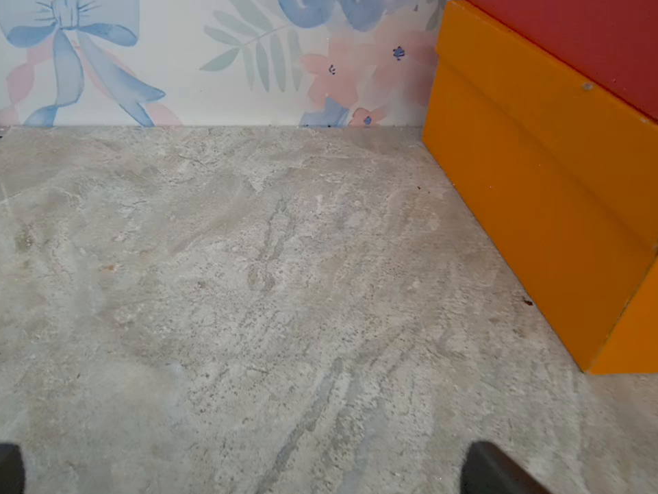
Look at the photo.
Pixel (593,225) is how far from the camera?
24.7 centimeters
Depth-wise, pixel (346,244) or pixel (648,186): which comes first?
pixel (648,186)
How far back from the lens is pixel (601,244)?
24.4 centimeters
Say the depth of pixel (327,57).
45.1 centimeters
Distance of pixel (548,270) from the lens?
28.6 centimeters
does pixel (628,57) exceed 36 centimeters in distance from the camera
nope
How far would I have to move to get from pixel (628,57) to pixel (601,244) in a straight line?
7.9 centimeters
